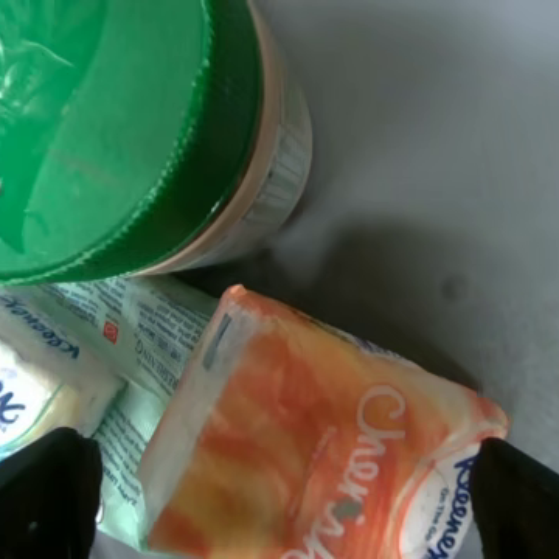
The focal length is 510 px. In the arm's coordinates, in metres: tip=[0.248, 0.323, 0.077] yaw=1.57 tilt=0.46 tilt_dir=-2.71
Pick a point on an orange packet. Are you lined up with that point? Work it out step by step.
Orange packet: pixel (311, 455)
Spot straight below the gripper: (275, 457)
Offset right in the picture ≈ 0.006 m
Offset up in the picture ≈ -0.001 m
Picture right, in the arm's axes = (cos(yaw), sin(yaw)) = (cos(1.57), sin(1.57)) = (0.001, 1.000)
Picture up, in the arm's axes = (-sin(yaw), cos(yaw)) = (-1.000, 0.001)
Move = offset right × picture right + offset up × picture up = 0.006 × (0.001, 1.000) + (-0.001) × (-1.000, 0.001) = (0.001, 0.006) m
New position = tip + move = (0.248, 0.323) + (0.001, 0.006) = (0.249, 0.329) m
Length of the move = √(0.001² + 0.006²) = 0.006 m
Lined up (within 0.02 m)? 0.006 < 0.02, so yes
